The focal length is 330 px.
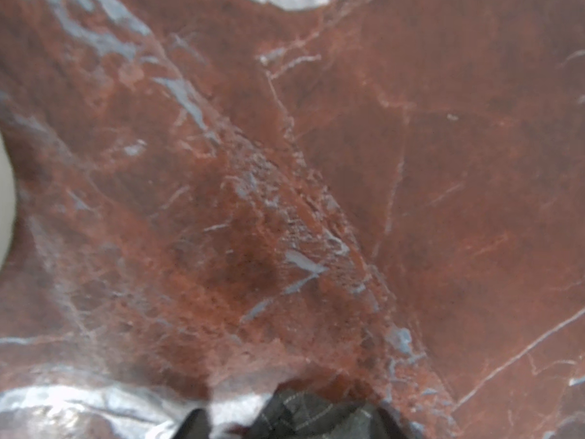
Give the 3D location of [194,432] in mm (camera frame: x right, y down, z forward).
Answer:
(-25, 50, 78)

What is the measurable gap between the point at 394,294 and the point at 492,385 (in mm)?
51

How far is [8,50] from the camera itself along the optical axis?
7.5cm

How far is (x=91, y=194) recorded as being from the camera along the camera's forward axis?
0.267ft

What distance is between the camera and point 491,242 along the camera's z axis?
10.4 centimetres

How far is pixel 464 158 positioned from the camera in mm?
98

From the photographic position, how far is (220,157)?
0.086 meters

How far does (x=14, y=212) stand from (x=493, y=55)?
0.132 m

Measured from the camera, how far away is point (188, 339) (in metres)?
0.090

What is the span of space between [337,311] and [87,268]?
0.228ft

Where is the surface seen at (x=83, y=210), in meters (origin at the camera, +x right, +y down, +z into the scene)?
(-0.052, -0.002, 0.081)

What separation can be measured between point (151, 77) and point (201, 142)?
0.058 ft

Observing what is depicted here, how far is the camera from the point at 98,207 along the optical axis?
8.2 cm

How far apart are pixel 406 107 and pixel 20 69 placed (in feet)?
0.312

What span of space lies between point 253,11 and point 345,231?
0.189 ft

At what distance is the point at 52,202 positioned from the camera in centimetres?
8.0

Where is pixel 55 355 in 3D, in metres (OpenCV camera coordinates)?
(-0.063, 0.034, 0.084)

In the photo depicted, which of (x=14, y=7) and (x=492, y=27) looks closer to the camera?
(x=14, y=7)

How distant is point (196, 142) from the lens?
84mm

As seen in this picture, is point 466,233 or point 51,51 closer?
point 51,51

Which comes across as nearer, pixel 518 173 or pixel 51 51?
pixel 51 51
